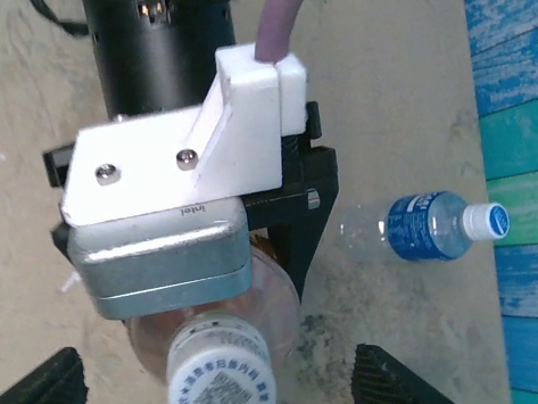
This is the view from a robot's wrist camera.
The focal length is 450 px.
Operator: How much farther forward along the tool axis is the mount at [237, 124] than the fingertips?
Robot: ~23 mm
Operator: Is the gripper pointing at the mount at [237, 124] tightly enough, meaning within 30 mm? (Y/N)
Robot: N
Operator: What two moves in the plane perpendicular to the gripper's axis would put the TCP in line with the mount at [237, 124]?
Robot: 4 mm right; 46 mm up
